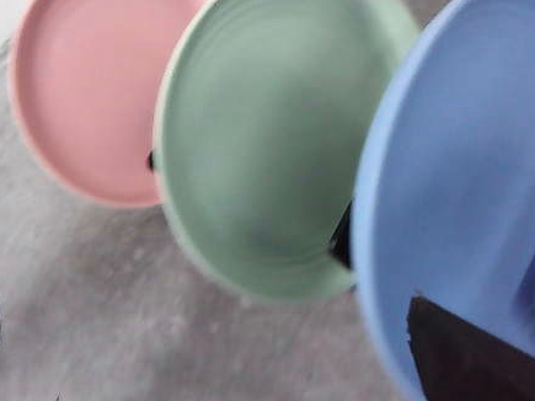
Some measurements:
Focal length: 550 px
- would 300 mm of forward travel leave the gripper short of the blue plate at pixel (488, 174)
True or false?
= False
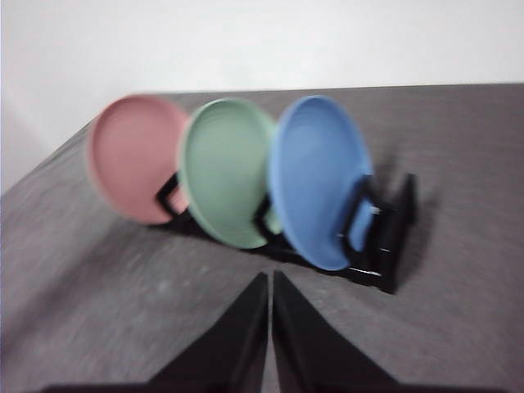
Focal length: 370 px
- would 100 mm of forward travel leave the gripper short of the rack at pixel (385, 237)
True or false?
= True
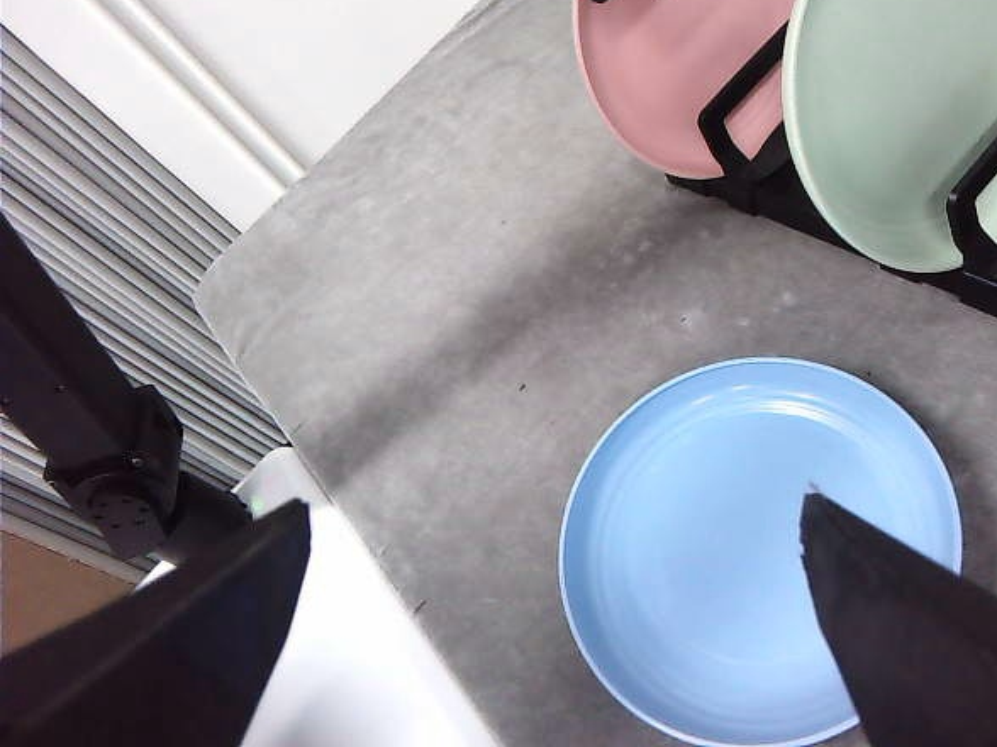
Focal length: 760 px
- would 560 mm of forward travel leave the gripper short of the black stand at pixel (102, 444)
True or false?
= False
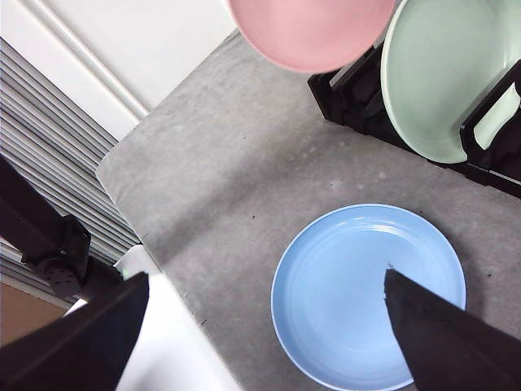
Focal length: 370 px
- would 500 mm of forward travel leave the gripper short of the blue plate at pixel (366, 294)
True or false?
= False
